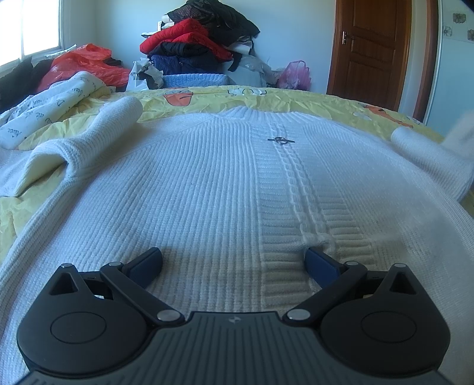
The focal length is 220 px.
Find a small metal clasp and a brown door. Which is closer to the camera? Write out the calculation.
Small metal clasp: at (281, 140), depth ≈ 29.3 cm
Brown door: at (371, 49), depth ≈ 156.8 cm
Comparison: 29.3 < 156.8
Closer: small metal clasp
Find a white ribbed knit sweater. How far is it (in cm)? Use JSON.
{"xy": [207, 178], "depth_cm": 21.3}
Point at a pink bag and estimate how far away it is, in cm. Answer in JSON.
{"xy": [295, 74], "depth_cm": 168.3}
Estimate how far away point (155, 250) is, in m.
0.132
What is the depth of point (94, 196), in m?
0.183
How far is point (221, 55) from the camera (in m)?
1.466
